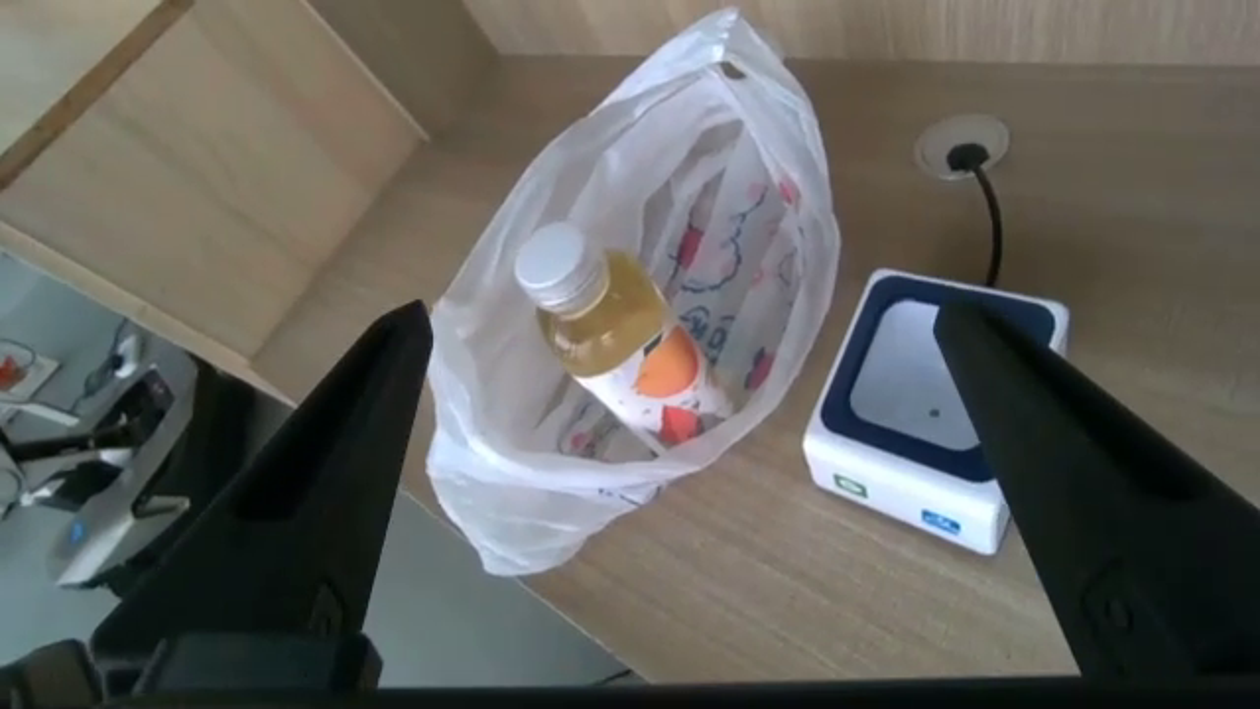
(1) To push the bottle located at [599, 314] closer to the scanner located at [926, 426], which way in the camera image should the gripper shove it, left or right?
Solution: right
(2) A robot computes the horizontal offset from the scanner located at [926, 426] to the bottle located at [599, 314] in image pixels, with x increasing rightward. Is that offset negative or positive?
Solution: negative
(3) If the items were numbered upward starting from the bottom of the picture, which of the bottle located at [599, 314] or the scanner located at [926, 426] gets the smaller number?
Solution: the scanner
